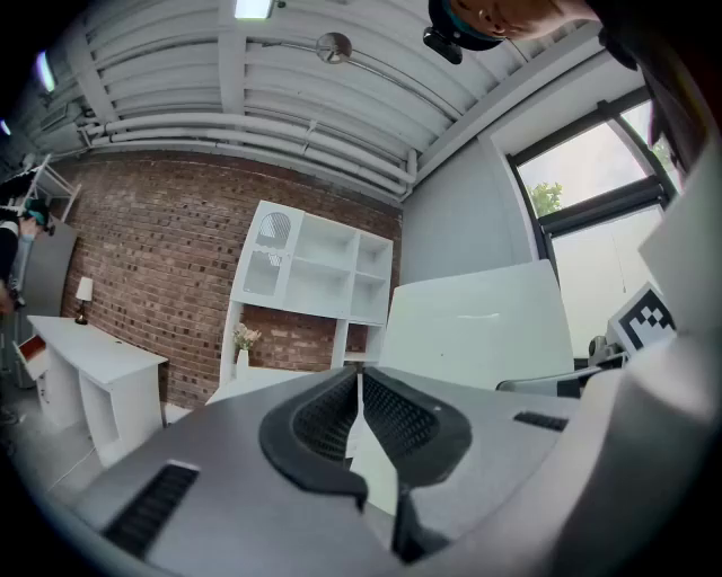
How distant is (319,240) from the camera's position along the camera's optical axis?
4.374 feet

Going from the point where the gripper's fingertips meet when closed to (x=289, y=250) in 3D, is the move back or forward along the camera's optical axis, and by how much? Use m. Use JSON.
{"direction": "forward", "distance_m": 0.872}

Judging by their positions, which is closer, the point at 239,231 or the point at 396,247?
the point at 239,231

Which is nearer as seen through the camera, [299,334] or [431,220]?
[299,334]

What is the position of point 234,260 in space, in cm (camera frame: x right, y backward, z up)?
(-96.0, -111.3, 18.9)

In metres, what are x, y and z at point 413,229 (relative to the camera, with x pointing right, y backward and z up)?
(0.556, -1.699, 0.596)

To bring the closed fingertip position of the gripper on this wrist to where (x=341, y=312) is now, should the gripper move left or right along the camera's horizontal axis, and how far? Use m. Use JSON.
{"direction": "left", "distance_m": 0.138}

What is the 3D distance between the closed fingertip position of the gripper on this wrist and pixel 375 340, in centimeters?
120.8

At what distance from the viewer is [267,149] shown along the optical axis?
118.4cm

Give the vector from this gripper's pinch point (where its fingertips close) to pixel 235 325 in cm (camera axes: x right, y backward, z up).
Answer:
(-79.3, -80.1, -19.5)

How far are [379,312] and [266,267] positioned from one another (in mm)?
838

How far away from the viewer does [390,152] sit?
154.6 centimetres

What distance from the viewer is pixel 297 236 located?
3.330 ft

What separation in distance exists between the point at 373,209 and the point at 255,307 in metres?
1.49

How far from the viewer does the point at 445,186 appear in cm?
136.0

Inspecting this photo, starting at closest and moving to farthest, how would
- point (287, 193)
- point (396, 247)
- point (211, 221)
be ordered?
point (211, 221)
point (287, 193)
point (396, 247)

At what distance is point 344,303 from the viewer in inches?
44.90

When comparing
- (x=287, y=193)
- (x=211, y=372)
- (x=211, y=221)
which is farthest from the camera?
(x=287, y=193)

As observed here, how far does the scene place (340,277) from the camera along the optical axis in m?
1.31

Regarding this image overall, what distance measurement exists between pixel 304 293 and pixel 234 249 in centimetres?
66.0

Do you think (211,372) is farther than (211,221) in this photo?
No

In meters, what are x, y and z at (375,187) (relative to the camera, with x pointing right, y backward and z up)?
(0.147, -1.582, 0.998)

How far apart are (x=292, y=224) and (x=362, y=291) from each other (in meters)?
0.76

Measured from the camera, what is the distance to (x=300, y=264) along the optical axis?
1091 mm

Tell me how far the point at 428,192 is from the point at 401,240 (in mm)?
595

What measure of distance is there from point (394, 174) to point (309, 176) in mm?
830

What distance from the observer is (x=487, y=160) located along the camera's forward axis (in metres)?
0.95
